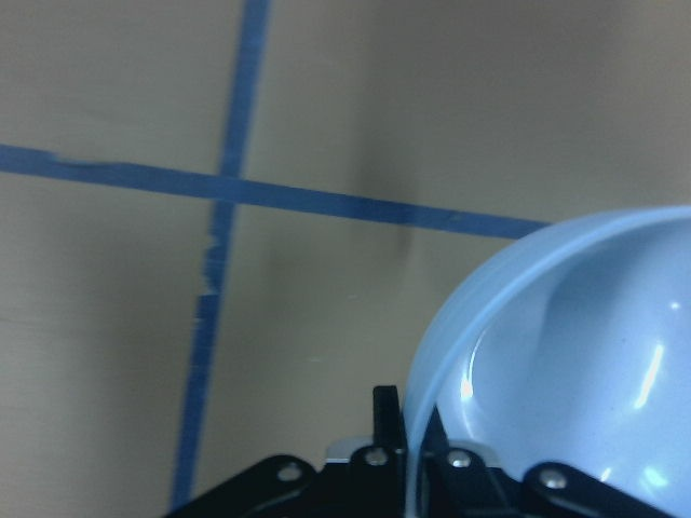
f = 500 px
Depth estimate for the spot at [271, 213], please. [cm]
22.0 cm.
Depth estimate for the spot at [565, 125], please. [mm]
Approximately 239 mm.
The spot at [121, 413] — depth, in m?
Maybe 0.230 m.
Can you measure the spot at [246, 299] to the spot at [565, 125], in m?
0.171 m
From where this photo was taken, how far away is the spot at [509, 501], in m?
Maybe 0.103 m.
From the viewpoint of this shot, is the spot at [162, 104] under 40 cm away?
Yep.
